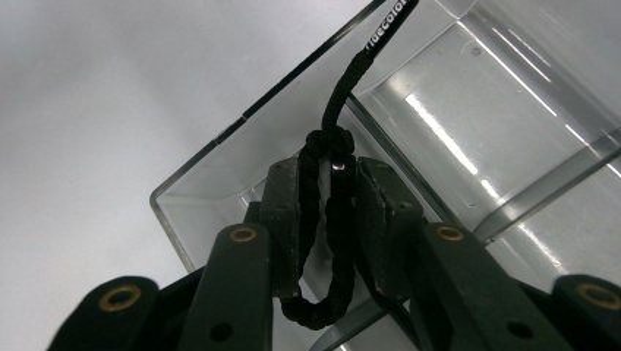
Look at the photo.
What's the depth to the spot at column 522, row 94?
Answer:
4 in
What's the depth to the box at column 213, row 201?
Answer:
5 in
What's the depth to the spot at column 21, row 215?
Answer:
6 in
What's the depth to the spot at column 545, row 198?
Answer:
4 in
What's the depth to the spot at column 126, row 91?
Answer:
6 in
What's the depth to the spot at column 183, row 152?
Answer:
5 in
